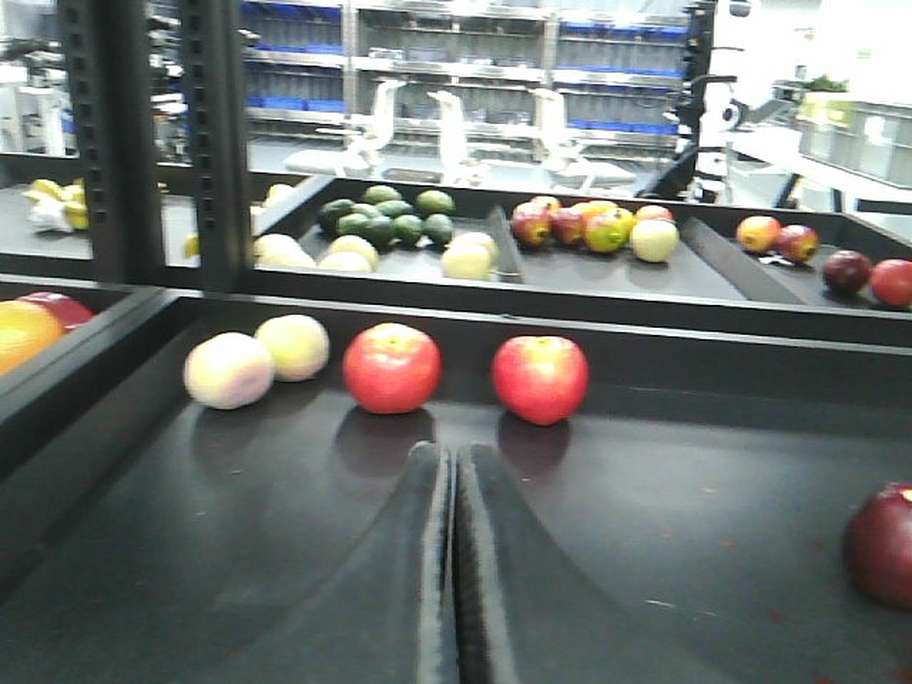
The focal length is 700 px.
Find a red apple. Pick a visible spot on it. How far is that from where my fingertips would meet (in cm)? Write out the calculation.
Where the fingertips would meet: pixel (452, 497), depth ≈ 12.0 cm
Red apple: pixel (539, 374), depth ≈ 70.5 cm
Ahead = object depth - fingertip depth = 70.5 - 12.0 = 58.5 cm
Right of the fingertips ≈ 8.8 cm
Down from the fingertips ≈ 2.2 cm
Distance = sqrt(ahead^2 + right^2 + down^2) = sqrt(58.5^2 + 8.8^2 + 2.2^2) = 59.2 cm
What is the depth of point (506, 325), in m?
0.821
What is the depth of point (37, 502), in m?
0.563
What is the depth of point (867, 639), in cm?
48.1
